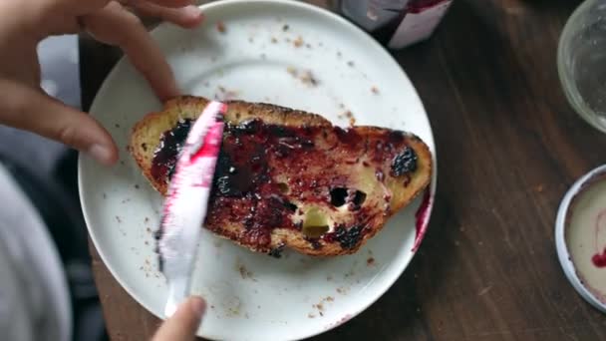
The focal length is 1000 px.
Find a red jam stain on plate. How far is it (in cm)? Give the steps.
Position in the image: (423, 218)
Endpoints: (415, 251), (429, 189)
Span in pixels = sqrt((429 - 415)^2 + (251 - 189)^2) = 64 px
Actual span: about 3.8 cm
Depth = focal length * actual span / span in pixels = 1000 * 3.8 / 64 = 59.4 cm
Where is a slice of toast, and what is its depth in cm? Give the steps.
Position in the image: (290, 174)
Endpoints: (129, 148), (416, 195)
Span in pixels = sqrt((416 - 129)^2 + (195 - 148)^2) = 291 px
Actual span: about 17.0 cm
Depth = focal length * actual span / span in pixels = 1000 * 17.0 / 291 = 58.4 cm
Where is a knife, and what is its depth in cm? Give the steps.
Position in the image: (189, 202)
Endpoints: (165, 314), (213, 101)
Span in pixels = sqrt((213 - 165)^2 + (314 - 101)^2) = 218 px
Actual span: about 12.4 cm
Depth = focal length * actual span / span in pixels = 1000 * 12.4 / 218 = 56.9 cm
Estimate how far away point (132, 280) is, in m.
0.584
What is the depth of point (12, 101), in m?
0.546
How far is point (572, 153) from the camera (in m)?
0.627
